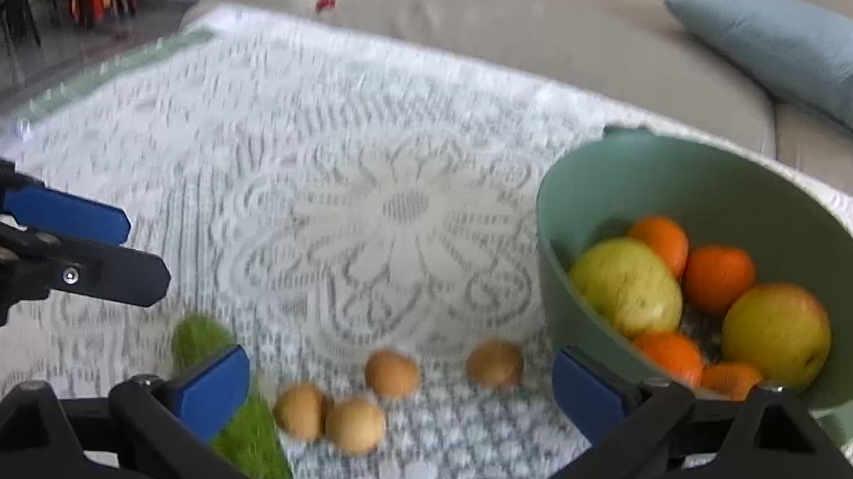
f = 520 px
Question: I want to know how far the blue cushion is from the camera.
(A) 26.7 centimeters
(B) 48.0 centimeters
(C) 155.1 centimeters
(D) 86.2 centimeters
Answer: (B)

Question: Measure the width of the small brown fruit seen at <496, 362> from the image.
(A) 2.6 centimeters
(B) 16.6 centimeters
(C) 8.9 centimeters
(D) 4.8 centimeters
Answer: (A)

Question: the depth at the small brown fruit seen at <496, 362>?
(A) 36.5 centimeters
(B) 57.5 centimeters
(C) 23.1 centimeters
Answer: (C)

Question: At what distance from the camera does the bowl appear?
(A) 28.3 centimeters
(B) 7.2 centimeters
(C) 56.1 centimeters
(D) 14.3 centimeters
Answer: (A)

